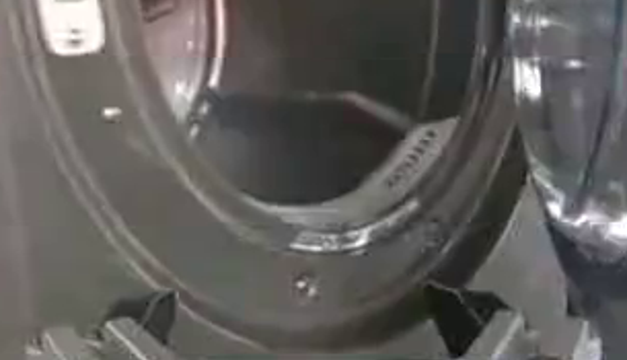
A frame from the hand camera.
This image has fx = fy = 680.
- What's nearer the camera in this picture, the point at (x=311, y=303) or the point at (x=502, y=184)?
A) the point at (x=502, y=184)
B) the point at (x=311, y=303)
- B)
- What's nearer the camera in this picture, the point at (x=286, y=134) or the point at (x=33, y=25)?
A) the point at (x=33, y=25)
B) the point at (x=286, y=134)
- A)
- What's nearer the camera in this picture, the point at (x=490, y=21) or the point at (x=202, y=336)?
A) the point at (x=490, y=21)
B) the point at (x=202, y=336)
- B)
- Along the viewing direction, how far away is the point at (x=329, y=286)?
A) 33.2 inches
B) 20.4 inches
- B)
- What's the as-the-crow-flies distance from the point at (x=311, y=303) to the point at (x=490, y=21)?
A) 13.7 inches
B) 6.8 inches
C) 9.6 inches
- A)
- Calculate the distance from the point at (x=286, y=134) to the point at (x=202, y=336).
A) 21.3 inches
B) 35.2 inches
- A)
